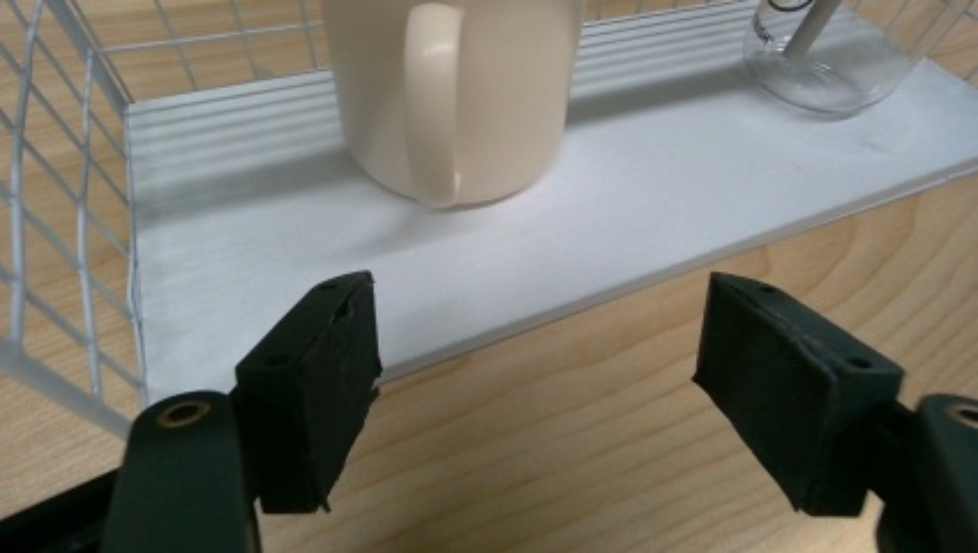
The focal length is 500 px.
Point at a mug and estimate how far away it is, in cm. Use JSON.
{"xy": [453, 67], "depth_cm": 11.2}
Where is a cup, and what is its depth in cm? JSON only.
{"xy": [833, 51], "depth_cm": 21.2}
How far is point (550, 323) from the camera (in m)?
0.18
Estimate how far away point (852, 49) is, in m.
0.21
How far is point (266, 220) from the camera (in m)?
0.17
